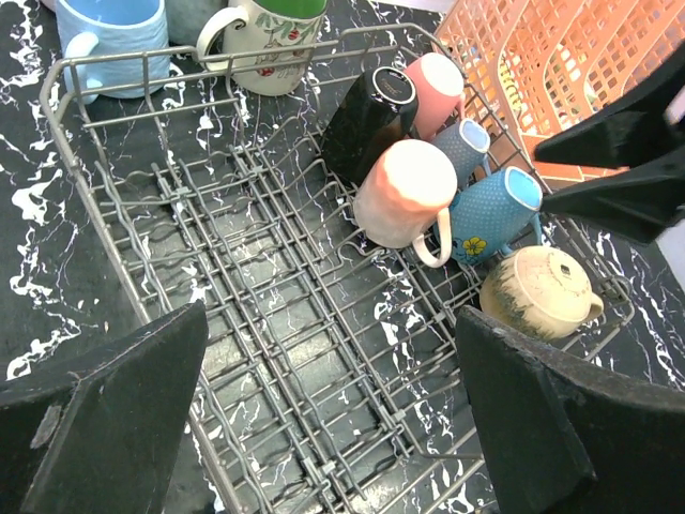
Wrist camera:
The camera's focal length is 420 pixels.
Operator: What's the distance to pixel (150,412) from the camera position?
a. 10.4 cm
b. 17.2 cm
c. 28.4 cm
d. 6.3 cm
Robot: a
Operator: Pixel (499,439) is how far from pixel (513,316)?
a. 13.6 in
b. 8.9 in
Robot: a
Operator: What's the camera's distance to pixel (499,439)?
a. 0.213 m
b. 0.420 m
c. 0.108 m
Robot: c
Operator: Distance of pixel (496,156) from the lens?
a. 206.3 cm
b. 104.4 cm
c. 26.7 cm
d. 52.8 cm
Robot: d
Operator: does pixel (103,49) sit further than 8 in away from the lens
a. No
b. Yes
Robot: b
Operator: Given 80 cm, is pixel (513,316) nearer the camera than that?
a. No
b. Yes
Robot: b
